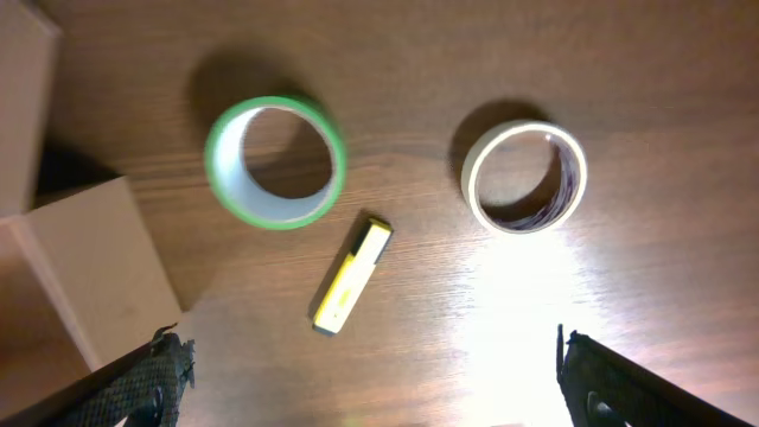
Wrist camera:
The distance separating the yellow highlighter from the fingertips is 229 mm.
Measured from the fingertips, the tape roll at column 275, row 212 is 200 mm away.
